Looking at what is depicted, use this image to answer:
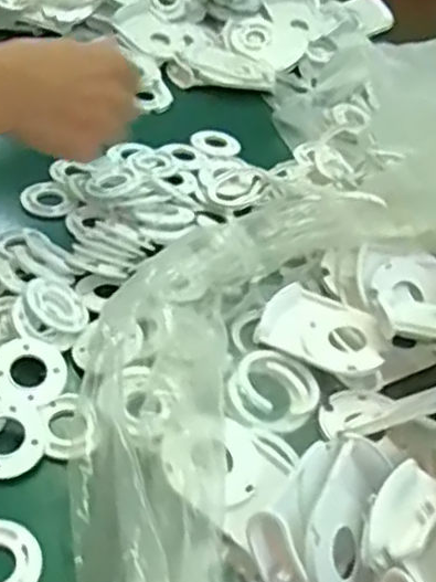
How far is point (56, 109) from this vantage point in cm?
45.1

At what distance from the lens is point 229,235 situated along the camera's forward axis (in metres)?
0.50

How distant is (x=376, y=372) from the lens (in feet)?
1.55

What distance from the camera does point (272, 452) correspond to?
16.78 inches

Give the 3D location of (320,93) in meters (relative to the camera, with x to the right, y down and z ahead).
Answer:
(0.100, -0.195, 0.734)

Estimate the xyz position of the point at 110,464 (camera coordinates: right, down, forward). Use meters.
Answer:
(-0.054, 0.087, 0.375)

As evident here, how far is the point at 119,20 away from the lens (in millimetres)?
790

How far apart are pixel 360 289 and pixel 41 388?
22.4cm

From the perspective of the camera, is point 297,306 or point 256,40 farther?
point 256,40

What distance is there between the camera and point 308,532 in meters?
0.35

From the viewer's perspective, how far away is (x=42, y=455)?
0.40 m

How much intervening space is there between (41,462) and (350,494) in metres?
0.16

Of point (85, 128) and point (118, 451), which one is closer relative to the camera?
point (118, 451)

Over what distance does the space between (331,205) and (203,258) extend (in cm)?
10.4

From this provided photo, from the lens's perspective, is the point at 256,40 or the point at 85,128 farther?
the point at 256,40

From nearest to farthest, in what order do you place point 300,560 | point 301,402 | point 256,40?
point 300,560
point 301,402
point 256,40

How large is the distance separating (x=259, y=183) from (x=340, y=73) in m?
0.17

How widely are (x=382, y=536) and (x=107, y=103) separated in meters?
0.30

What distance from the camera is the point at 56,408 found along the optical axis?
1.396ft

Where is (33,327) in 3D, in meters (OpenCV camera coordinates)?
(-0.114, 0.022, 0.453)

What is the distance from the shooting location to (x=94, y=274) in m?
0.50

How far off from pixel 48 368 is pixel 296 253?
0.653ft

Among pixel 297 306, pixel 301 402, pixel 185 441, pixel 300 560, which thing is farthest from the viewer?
pixel 297 306
